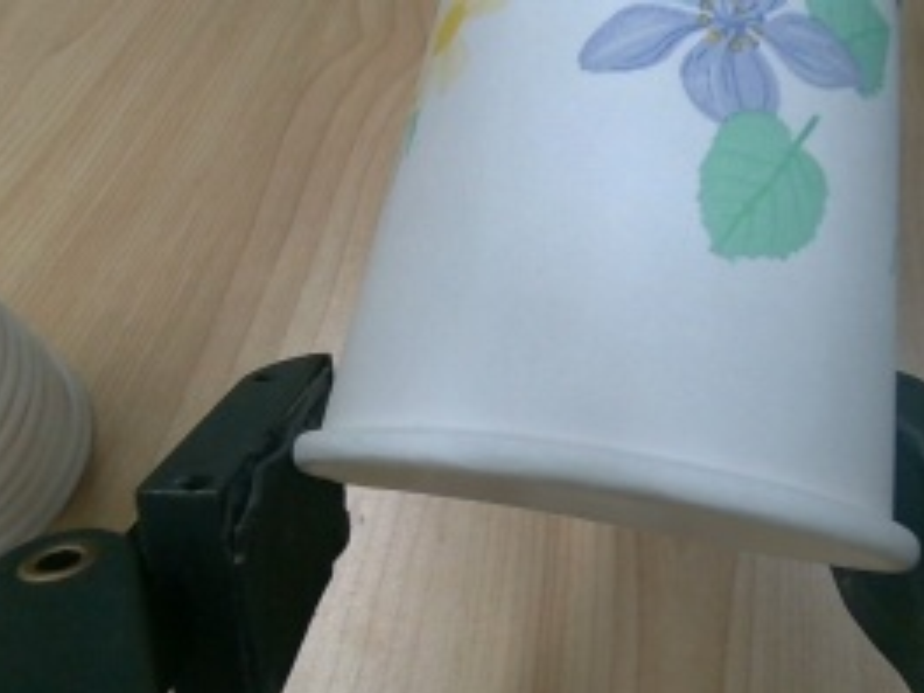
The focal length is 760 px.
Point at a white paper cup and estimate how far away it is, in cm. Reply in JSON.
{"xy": [617, 365], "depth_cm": 5.9}
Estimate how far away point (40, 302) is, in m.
0.217
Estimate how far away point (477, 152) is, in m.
0.067
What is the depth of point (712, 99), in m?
0.063
